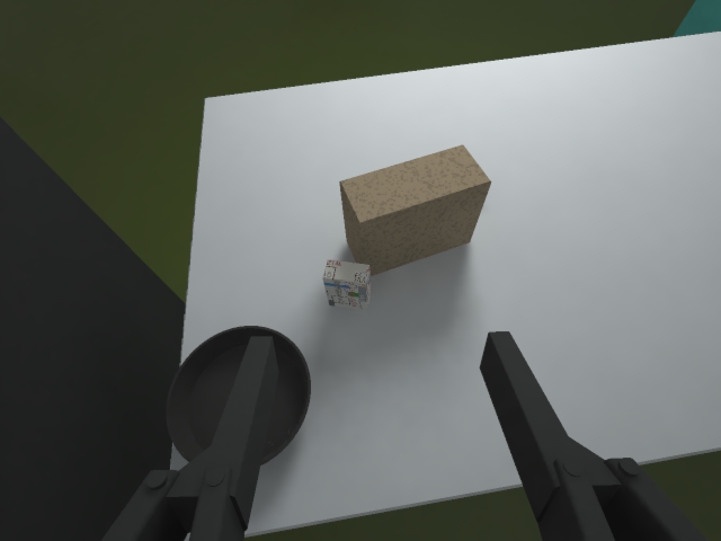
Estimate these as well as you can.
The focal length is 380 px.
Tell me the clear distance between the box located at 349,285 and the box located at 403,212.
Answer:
Approx. 0.014 meters
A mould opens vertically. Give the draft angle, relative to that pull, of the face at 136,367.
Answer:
Approx. 0 degrees
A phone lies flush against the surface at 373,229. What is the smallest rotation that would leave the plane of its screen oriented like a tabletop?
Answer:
Approx. 90 degrees
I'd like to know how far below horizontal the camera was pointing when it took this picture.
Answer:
Approx. 59 degrees
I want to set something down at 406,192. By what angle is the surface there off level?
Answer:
Approx. 0 degrees
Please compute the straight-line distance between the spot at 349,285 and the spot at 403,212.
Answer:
Approx. 0.076 meters
